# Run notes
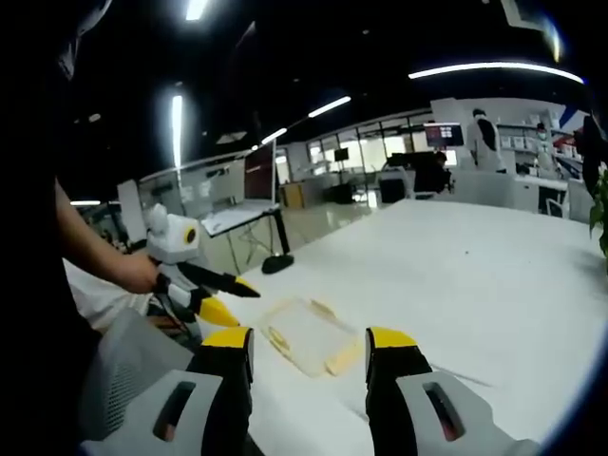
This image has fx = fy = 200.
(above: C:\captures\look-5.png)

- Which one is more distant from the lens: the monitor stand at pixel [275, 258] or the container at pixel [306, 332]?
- The monitor stand.
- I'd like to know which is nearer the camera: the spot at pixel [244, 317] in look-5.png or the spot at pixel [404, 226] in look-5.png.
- The spot at pixel [244, 317] in look-5.png.
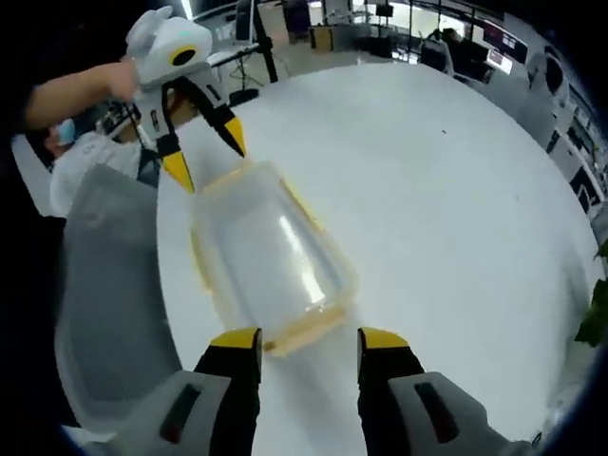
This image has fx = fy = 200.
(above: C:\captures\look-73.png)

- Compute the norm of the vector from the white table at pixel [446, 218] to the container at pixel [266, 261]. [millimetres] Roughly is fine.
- 248 mm.
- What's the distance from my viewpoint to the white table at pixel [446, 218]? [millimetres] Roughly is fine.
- 230 mm.
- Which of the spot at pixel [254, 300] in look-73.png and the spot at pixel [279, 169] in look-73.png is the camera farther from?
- The spot at pixel [279, 169] in look-73.png.
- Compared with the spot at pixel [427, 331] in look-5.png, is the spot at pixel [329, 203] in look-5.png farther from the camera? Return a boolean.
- True
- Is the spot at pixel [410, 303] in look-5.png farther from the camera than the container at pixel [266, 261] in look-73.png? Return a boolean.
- True
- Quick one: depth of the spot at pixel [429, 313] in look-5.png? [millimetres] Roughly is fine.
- 283 mm.
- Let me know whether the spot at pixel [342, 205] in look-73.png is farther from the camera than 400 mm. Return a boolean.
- False
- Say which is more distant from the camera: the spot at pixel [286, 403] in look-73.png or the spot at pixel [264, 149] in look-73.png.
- The spot at pixel [264, 149] in look-73.png.
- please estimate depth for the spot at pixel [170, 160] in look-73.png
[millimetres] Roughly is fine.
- 160 mm.
